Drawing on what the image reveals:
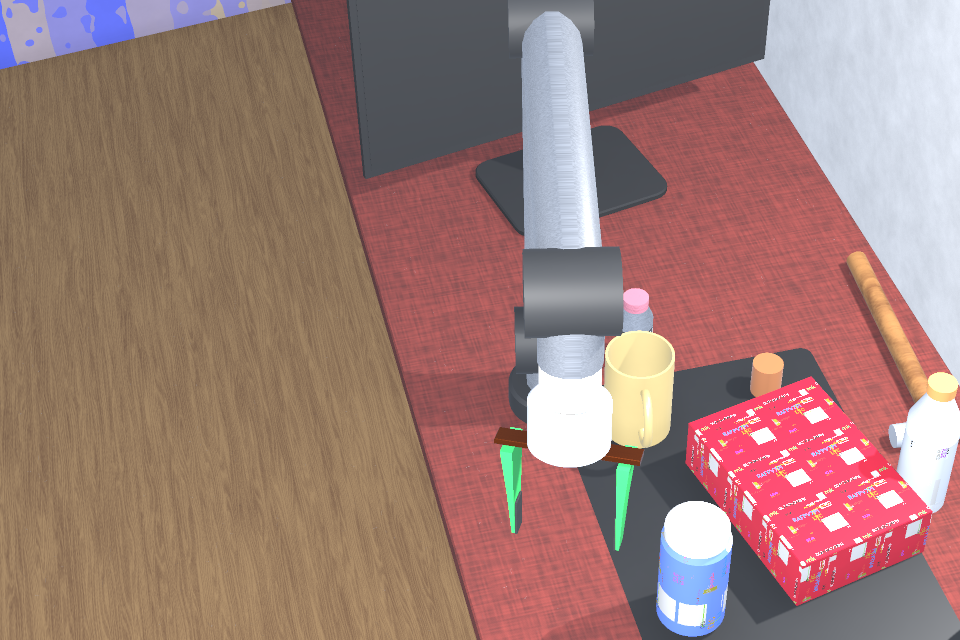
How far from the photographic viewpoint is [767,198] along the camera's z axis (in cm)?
223.4

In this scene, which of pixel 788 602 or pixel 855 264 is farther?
pixel 855 264

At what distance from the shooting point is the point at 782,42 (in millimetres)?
3005

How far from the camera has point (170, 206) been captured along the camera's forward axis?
348.5 cm

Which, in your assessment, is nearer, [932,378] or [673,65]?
[932,378]

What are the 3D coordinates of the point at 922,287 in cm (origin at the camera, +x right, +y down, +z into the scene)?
(67.8, -5.0, 260.3)

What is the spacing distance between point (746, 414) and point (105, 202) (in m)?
1.989

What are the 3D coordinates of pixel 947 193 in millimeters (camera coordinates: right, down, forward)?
(676, -183, 2457)

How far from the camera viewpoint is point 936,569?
1.775m

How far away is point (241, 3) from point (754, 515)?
8.411 ft

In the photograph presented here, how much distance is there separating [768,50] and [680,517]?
1.613 m

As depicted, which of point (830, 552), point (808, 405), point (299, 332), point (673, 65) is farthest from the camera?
point (299, 332)

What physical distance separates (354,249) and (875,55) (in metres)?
1.170

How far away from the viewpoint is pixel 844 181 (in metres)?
2.836

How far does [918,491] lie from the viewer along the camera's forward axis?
180.6cm

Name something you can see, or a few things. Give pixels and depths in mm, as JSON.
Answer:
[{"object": "hammer", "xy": [889, 335], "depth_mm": 2005}, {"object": "cylinder", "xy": [766, 374], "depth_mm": 1935}]

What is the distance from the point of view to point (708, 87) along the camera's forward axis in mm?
2422

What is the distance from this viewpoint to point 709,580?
1.655m
